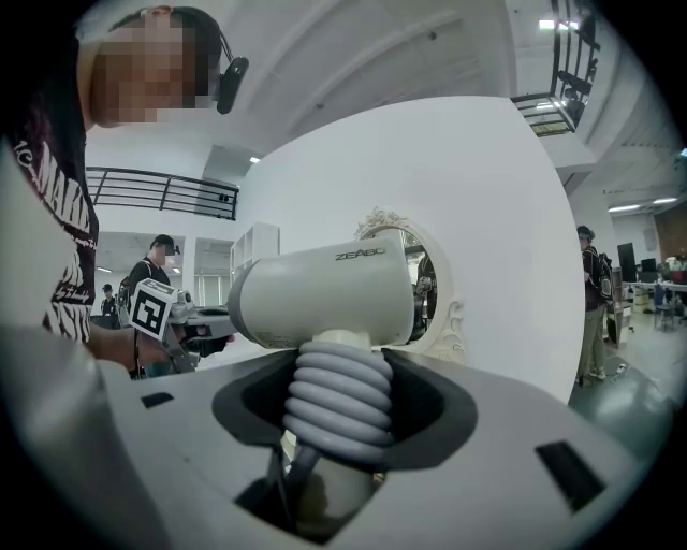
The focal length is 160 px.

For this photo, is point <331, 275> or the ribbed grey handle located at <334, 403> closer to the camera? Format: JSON {"value": "ribbed grey handle located at <334, 403>"}
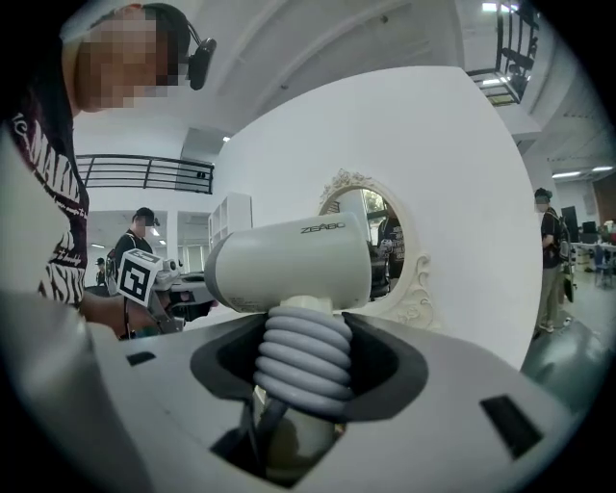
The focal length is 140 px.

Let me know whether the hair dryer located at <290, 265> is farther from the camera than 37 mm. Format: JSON {"value": true}
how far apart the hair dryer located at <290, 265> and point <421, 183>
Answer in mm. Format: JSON {"value_mm": 626}
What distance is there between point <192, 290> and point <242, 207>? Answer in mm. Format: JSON {"value_mm": 1349}
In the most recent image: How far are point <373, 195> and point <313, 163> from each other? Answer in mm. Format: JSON {"value_mm": 436}
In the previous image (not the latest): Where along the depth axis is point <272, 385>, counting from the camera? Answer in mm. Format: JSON {"value_mm": 68}
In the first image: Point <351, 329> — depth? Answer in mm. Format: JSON {"value_mm": 92}
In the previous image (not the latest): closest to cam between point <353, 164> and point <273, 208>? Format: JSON {"value": "point <353, 164>"}
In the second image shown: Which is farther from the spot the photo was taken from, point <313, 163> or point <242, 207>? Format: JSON {"value": "point <242, 207>"}
